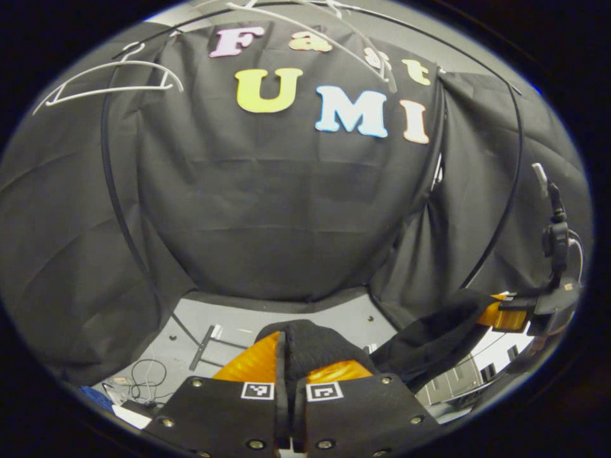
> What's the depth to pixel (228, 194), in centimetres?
89.8 cm
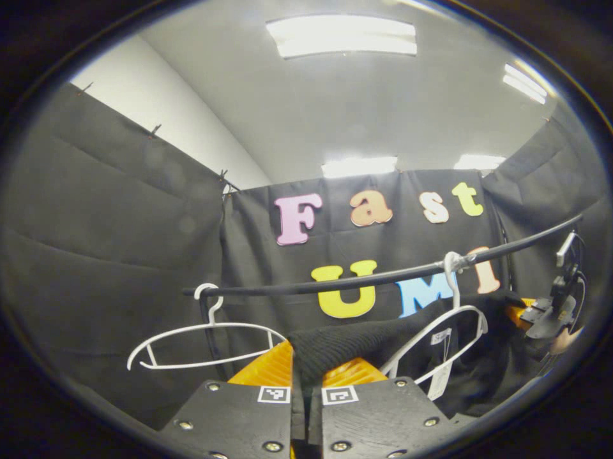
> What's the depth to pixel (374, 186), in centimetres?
122.2 cm
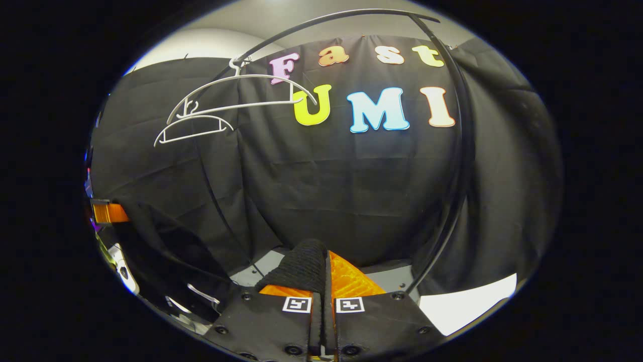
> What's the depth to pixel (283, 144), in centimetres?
104.3 cm
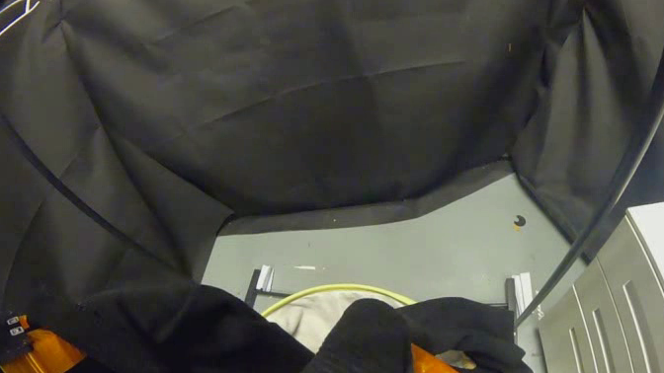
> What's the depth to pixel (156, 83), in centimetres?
80.9 cm
